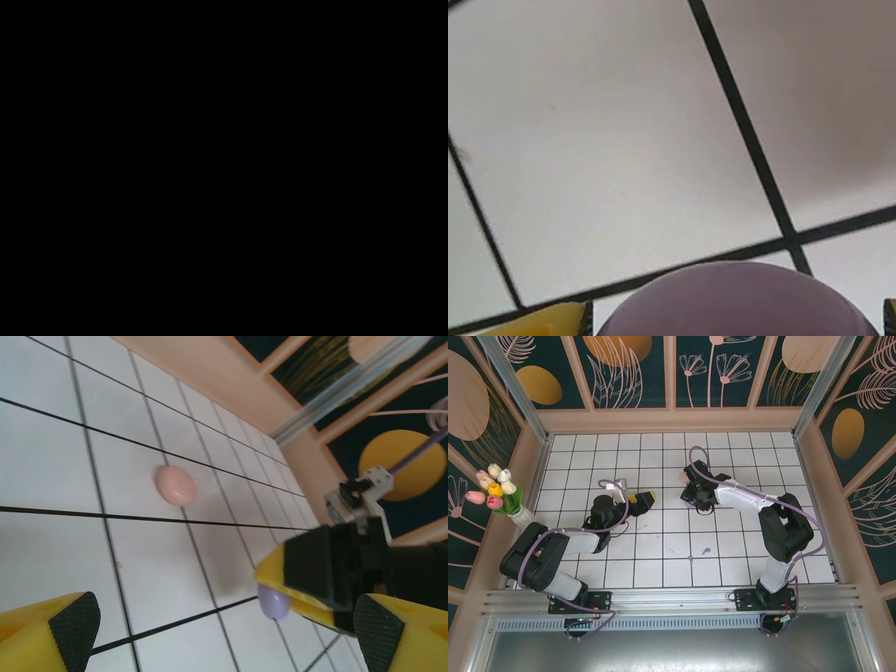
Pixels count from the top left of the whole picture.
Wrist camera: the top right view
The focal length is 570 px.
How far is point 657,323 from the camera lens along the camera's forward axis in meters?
0.087

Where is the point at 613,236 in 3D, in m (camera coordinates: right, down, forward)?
(-0.017, 0.020, 0.173)

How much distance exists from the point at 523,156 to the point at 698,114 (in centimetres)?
6.1

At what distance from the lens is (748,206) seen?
151 millimetres

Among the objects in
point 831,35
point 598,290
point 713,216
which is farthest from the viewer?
point 598,290

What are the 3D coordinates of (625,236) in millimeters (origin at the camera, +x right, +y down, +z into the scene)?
(-13, 20, 171)

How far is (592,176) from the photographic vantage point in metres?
0.171

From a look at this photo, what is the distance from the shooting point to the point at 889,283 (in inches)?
5.47

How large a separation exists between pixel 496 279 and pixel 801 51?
12.9 centimetres

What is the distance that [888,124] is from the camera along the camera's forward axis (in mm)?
129

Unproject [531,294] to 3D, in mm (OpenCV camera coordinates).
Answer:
(-46, 41, 194)

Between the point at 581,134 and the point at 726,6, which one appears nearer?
the point at 726,6

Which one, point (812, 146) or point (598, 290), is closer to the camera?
point (812, 146)

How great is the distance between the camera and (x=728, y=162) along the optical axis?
0.493 feet

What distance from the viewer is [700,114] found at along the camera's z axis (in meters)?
0.150

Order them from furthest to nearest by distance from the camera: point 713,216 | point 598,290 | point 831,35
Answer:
point 598,290 → point 713,216 → point 831,35

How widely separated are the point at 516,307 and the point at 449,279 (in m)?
0.029

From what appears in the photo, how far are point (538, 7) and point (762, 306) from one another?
11.6 centimetres

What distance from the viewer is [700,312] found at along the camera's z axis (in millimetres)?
87

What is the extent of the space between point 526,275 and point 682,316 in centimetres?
11.7

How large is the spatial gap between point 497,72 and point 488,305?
0.265 feet

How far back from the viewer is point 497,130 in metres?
0.183

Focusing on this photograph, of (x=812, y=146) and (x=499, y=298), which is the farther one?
(x=499, y=298)
